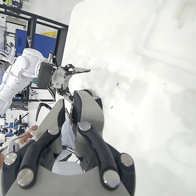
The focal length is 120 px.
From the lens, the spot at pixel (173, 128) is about 29.1 cm away.
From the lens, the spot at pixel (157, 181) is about 30.7 cm away.
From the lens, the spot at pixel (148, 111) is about 33.4 cm away.
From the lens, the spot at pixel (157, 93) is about 31.8 cm away.
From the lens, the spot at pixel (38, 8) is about 370.3 cm away.
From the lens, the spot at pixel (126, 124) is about 38.1 cm away.
